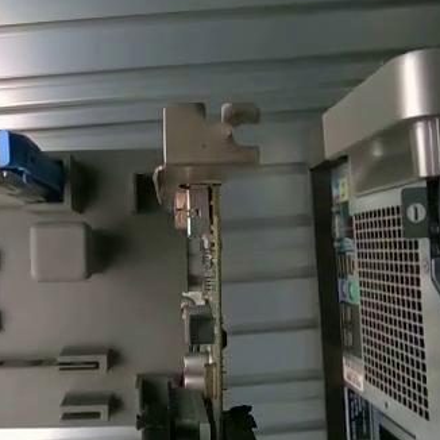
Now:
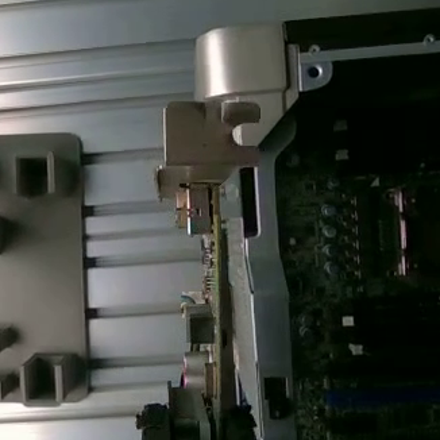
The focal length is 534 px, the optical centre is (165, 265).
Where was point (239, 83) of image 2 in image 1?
[439, 105]
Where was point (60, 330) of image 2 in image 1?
[164, 350]
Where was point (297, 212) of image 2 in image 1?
hidden
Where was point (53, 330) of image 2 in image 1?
[156, 350]
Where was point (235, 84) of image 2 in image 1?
[434, 106]
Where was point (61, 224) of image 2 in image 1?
[165, 241]
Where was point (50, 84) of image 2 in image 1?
[154, 98]
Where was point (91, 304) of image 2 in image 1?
hidden
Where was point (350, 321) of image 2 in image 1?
out of view
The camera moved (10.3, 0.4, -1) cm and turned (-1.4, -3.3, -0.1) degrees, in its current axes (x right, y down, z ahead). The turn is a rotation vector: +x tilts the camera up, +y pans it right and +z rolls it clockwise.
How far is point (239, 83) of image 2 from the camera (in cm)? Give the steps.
In image 1: (439, 105)
Lens distortion: small
With the camera's turn undone = (439, 105) rotated by (1.4, 3.3, 0.1) degrees = (482, 86)
Disparity in x = 482 - 239 = 243 px
Pixels from centre = 482 - 165 = 317 px
Depth = (focal length × move right - pixels from centre × move ahead) / disparity = (534 × 10.3 - 317 × (-1)) / 243 = (5500.2 - (-317)) / 243 = 5817.2 / 243 = 23.9 cm
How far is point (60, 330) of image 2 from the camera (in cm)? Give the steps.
In image 1: (164, 350)
Lens distortion: small
With the camera's turn undone = (164, 350) rotated by (1.4, 3.3, 0.1) degrees = (195, 337)
Disparity in x = 195 - 60 = 135 px
Pixels from centre = 195 - 165 = 30 px
Depth = (focal length × move right - pixels from centre × move ahead) / disparity = (534 × 10.3 - 30 × (-1)) / 135 = (5500.2 - (-30)) / 135 = 5530.2 / 135 = 41.0 cm
